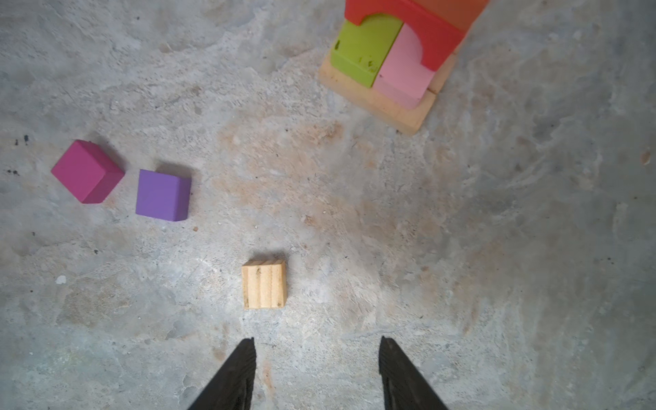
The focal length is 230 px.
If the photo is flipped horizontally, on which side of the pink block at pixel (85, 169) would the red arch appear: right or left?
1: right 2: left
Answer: 2
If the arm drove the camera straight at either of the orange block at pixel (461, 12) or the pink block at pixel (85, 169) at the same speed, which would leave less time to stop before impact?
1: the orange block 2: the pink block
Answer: 1
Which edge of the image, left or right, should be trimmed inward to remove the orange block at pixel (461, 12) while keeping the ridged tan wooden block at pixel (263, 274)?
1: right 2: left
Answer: 1
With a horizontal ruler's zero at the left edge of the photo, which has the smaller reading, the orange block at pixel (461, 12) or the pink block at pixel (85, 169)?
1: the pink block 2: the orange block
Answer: 1
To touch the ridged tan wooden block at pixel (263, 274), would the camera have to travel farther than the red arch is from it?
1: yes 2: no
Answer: 1
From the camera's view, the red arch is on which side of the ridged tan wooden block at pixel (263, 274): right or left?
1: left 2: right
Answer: 2
